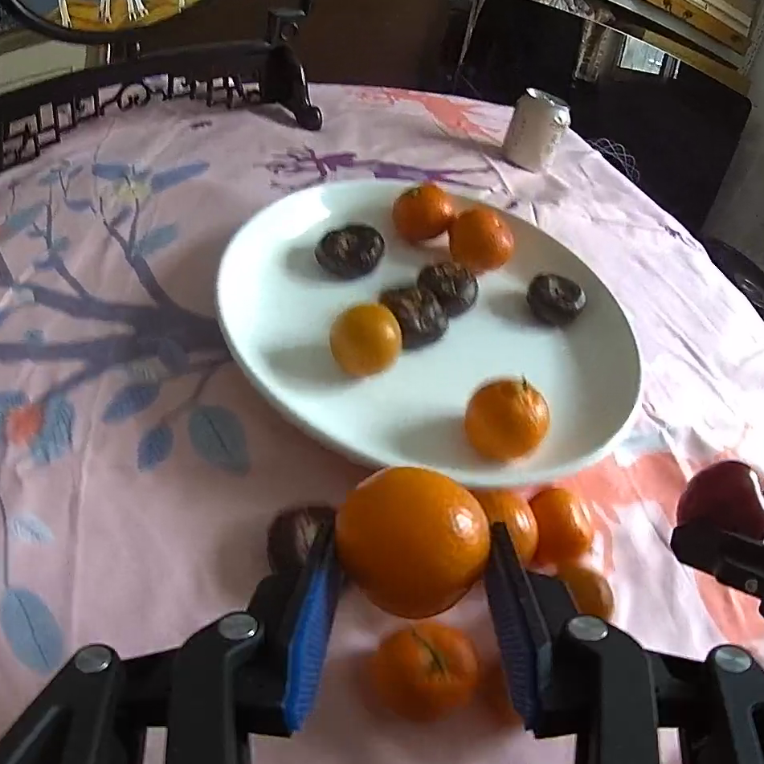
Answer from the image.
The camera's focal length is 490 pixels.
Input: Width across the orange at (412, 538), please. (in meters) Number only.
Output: 0.034
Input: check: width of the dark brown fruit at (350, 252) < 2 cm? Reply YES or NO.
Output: NO.
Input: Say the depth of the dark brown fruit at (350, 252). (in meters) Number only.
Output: 0.294
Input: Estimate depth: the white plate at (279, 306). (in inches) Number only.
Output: 10.7
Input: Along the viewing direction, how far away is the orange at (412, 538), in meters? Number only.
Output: 0.102
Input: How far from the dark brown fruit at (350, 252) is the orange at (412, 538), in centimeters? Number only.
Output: 23.2
